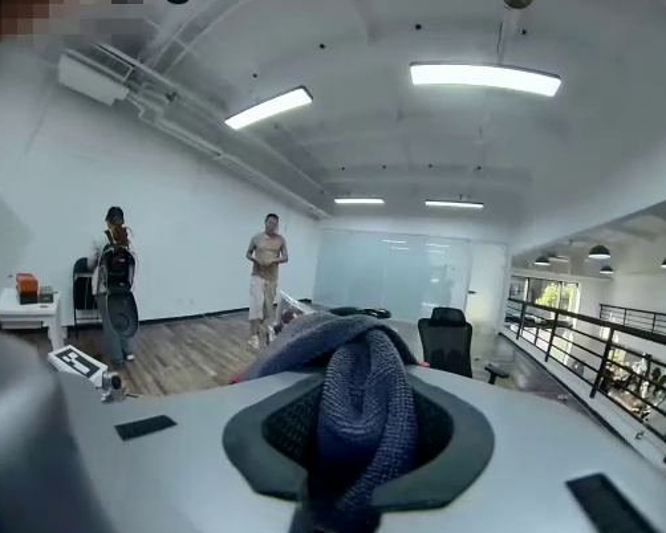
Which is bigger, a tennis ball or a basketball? A basketball is bigger than a tennis ball.
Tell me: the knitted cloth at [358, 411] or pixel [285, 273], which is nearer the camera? The knitted cloth at [358, 411] is the nearer one.
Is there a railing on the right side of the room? Yes, there is.
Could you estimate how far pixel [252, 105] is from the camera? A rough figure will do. Close to 6 ft.
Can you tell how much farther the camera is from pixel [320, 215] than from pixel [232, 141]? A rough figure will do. Pixel [320, 215] is farther by 10 ft.
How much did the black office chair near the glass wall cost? The photo can't tell me what that chair cost.
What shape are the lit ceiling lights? They are long, narrow rectangles.
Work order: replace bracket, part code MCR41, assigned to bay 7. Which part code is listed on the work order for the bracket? The part code listed is MCR41.
